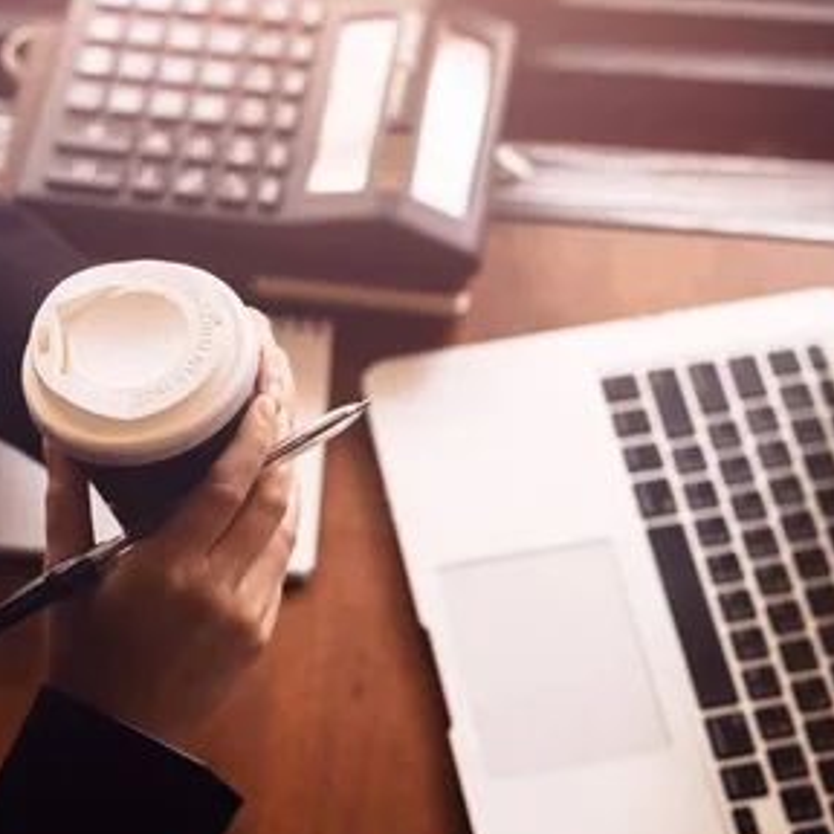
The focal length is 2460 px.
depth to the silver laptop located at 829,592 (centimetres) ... 102
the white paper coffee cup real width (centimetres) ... 9
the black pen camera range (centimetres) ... 86
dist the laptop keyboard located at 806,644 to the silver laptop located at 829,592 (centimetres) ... 3
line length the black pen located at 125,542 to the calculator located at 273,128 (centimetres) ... 26
